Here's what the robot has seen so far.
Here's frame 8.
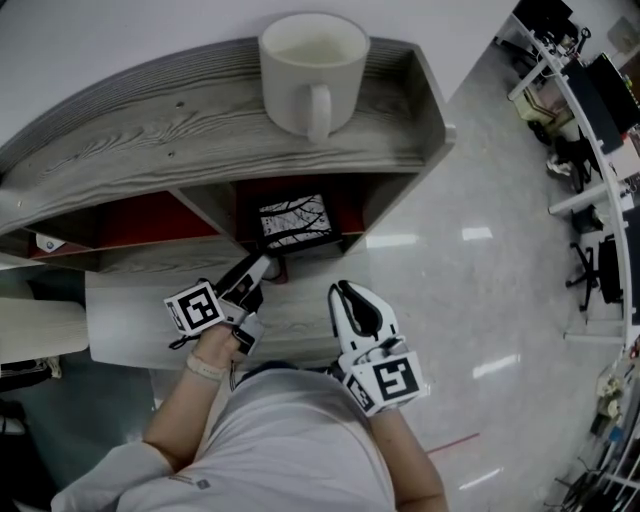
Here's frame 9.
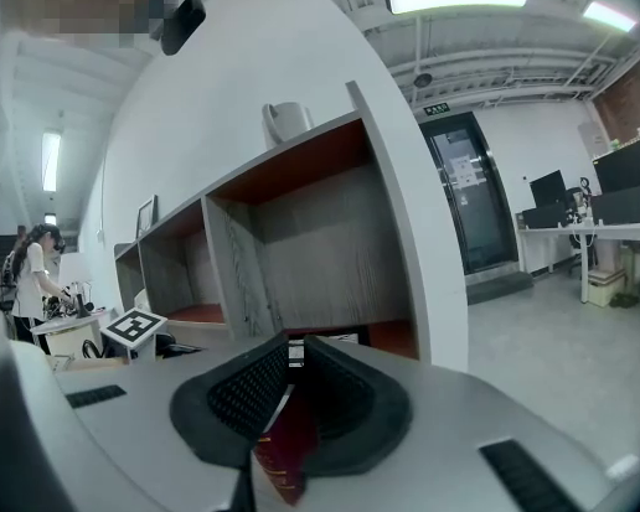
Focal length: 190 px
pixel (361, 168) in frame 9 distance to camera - 30.3 cm
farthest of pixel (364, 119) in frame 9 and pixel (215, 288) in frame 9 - pixel (215, 288) in frame 9
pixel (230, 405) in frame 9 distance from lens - 6.2 cm
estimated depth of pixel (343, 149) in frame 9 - 23.4 cm
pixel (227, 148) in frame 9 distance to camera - 40.7 cm
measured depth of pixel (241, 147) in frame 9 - 39.1 cm
